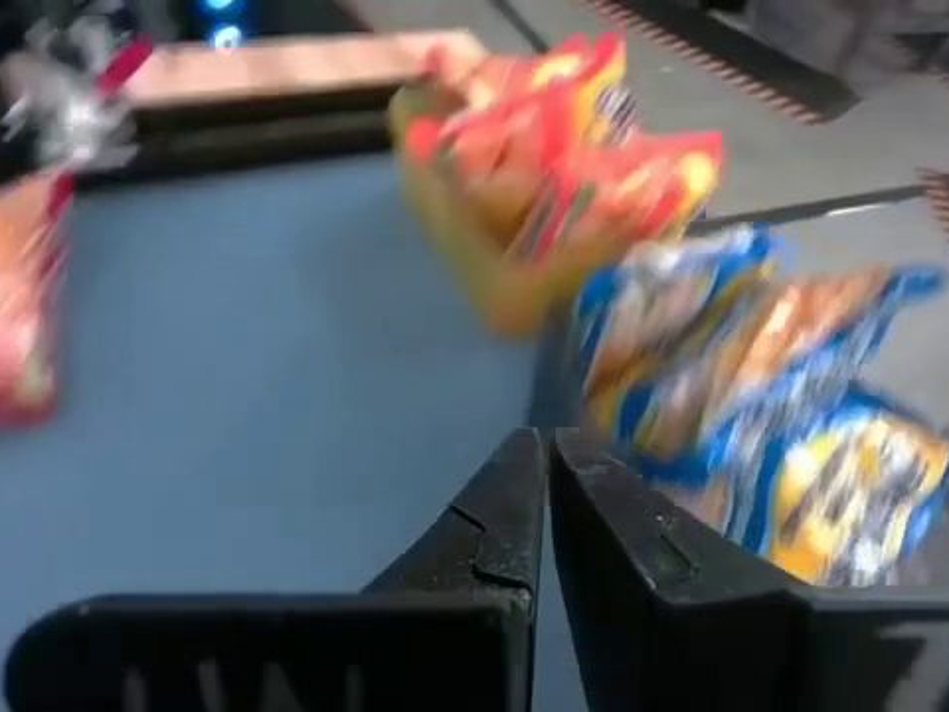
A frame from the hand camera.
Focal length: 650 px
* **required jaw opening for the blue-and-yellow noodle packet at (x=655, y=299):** 47 millimeters.
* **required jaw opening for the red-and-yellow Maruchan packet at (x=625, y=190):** 48 millimeters.
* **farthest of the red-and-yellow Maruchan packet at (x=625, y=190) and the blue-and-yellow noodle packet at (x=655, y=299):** The red-and-yellow Maruchan packet.
